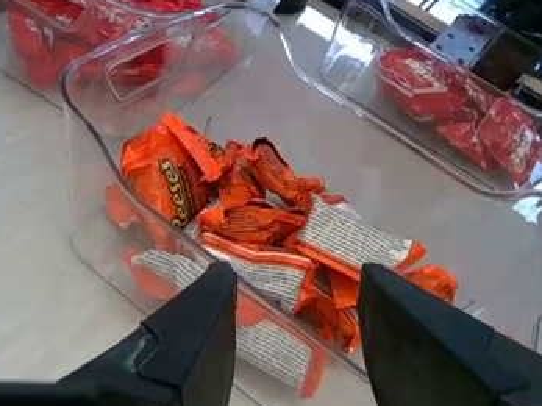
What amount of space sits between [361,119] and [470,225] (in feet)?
0.451

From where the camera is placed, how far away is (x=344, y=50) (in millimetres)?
499

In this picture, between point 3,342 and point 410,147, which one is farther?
point 410,147

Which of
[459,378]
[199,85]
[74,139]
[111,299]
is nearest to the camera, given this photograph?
[459,378]

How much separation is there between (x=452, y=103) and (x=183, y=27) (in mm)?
276

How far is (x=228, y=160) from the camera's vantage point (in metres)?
0.321

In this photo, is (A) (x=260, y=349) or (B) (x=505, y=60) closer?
(A) (x=260, y=349)

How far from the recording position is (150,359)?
64 millimetres

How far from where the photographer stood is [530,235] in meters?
0.459

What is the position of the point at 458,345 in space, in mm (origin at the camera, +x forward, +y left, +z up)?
(70, -25, -19)

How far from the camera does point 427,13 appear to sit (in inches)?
27.36

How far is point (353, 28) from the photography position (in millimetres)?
486

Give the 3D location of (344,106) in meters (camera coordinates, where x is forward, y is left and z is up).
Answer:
(0.490, -0.069, 0.092)

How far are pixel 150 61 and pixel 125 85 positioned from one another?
39 mm

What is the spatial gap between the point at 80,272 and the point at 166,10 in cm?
27.6

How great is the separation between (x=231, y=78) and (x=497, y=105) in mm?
233

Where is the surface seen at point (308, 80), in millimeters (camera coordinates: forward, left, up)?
(501, -36, 121)

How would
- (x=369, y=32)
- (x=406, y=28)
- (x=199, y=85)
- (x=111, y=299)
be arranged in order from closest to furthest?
1. (x=111, y=299)
2. (x=199, y=85)
3. (x=369, y=32)
4. (x=406, y=28)

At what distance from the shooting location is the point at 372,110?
1.652ft

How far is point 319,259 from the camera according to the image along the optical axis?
0.928 feet

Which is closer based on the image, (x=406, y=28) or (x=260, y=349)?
(x=260, y=349)

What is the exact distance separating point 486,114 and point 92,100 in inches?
13.86

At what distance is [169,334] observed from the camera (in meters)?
0.071
